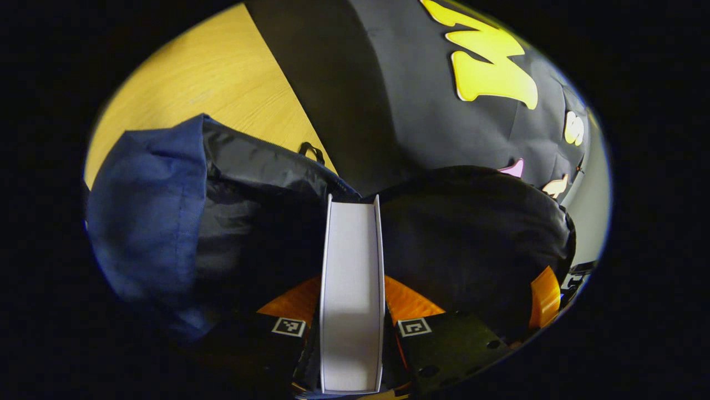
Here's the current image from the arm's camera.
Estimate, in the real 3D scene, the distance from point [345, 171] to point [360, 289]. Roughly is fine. 0.45 m
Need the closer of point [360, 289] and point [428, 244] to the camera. point [360, 289]
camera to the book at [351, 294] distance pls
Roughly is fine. 0.10 m
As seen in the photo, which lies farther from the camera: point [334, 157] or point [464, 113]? point [334, 157]
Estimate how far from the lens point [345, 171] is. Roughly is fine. 0.52 m
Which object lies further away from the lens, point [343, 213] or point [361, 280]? point [343, 213]
